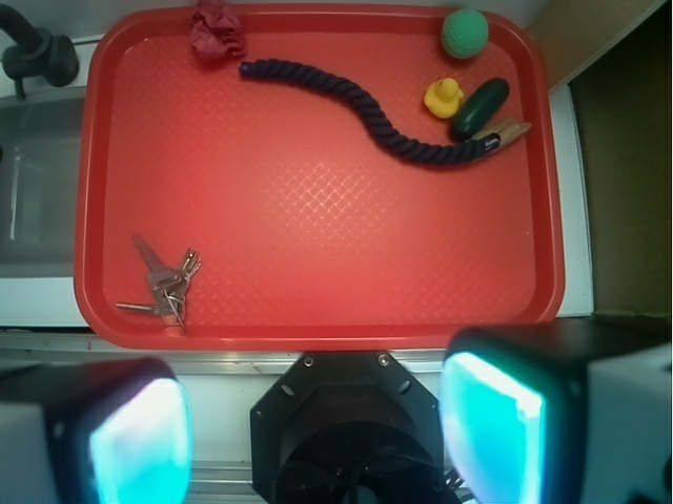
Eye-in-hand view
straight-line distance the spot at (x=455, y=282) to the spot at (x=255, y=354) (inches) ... 7.0
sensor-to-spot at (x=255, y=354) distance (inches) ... 11.2
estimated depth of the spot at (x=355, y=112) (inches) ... 11.9
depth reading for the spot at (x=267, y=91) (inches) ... 11.9
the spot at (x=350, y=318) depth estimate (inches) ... 11.4
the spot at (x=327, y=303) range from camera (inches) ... 11.4
